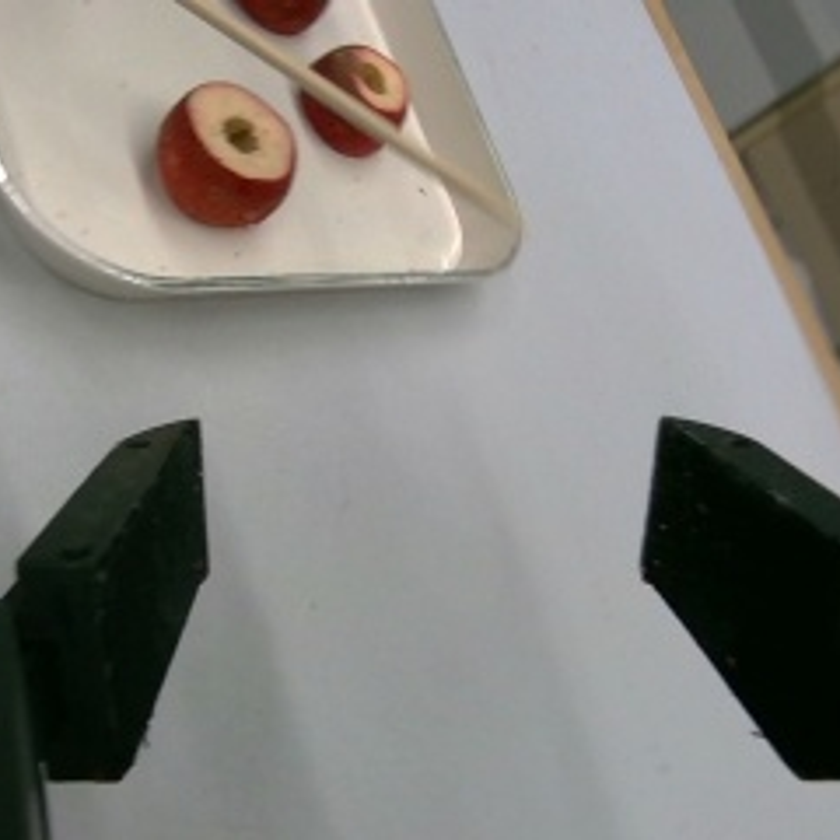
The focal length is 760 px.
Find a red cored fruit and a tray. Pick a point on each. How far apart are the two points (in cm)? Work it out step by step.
Red cored fruit: at (229, 155), depth ~ 16.1 cm
Tray: at (78, 68), depth ~ 17.2 cm
Offset across the image ~ 4.3 cm
Depth offset = 17.2 - 16.1 = 1.1 cm
Total distance = sqrt(offset across the image**2 + depth offset**2) = sqrt(4.3**2 + 1.1**2) = 4.4 cm
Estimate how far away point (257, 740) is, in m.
0.142
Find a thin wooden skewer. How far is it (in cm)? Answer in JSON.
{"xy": [362, 117], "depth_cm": 20.0}
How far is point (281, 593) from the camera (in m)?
0.157
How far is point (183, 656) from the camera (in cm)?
14.0
